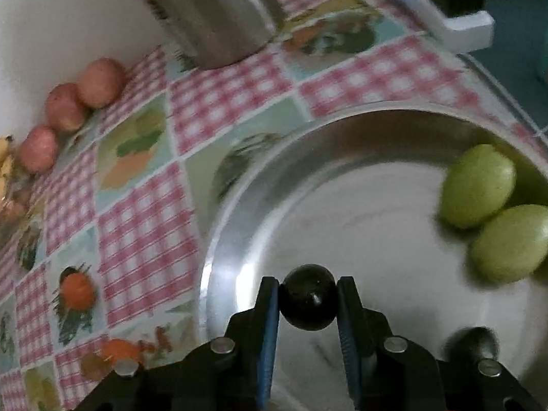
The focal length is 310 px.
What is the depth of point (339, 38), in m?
0.269
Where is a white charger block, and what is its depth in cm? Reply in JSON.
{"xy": [468, 32], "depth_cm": 20.6}
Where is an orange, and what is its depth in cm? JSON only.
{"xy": [76, 287], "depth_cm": 22.8}
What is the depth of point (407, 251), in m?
0.183
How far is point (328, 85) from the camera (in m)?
0.249
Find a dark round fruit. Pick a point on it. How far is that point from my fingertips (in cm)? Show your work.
Where the fingertips would meet: at (306, 292), depth: about 12.9 cm
Dark round fruit: at (309, 298), depth: about 10.9 cm
Forward = object depth - fingertip depth = 10.9 - 12.9 = -2.0 cm
Right of the fingertips: about 0.1 cm
Down from the fingertips: about -0.3 cm
Total distance = sqrt(forward^2 + right^2 + down^2) = sqrt((-2.0)^2 + 0.1^2 + (-0.3)^2) = 2.0 cm
